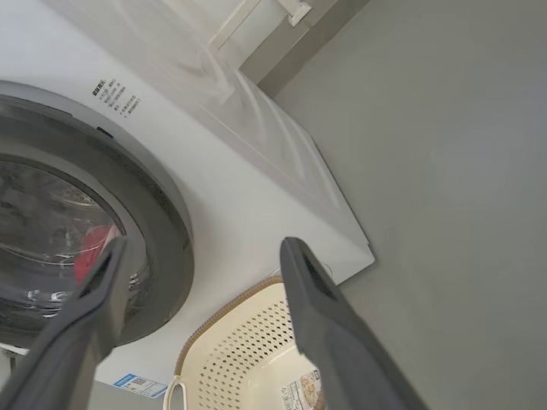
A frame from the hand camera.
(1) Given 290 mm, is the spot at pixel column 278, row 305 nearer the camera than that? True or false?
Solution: false
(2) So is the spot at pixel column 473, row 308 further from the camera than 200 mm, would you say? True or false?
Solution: true
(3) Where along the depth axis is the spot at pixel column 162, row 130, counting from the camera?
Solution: 412 mm
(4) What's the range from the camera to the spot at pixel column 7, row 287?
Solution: 551 mm
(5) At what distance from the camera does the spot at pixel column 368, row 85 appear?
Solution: 892 mm
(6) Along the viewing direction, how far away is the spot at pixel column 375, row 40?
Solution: 951 mm
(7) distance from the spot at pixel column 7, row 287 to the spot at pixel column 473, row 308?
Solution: 683 mm
